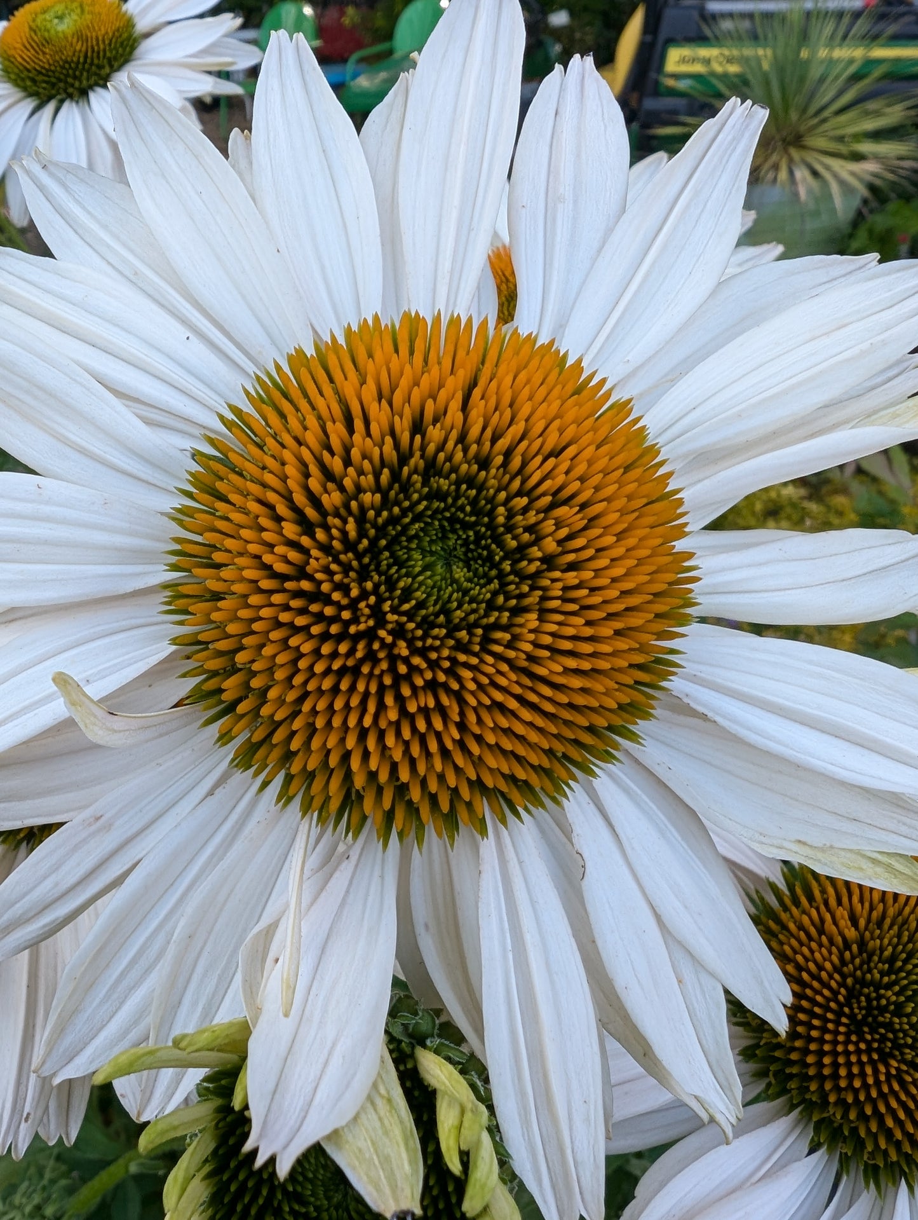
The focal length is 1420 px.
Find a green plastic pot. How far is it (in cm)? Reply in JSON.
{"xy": [800, 219], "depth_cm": 363.2}
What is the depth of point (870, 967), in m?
1.810
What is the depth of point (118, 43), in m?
2.830
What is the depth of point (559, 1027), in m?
1.395
